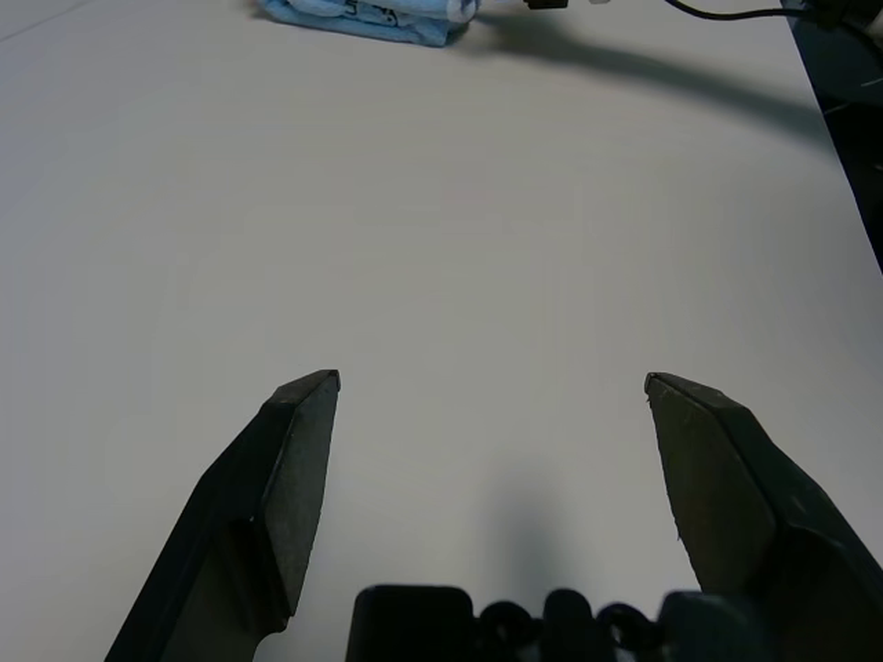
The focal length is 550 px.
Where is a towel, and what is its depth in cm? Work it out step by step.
Location: (411, 21)
Endpoints: (286, 23), (467, 23)
Span in pixels = 467 − 286 = 181 px
Actual span ≈ 15.9 cm
Depth = focal length × actual span / span in pixels = 550 × 15.9 / 181 = 48.3 cm
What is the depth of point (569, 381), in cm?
22.5
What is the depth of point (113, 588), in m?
0.166
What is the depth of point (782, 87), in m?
0.422
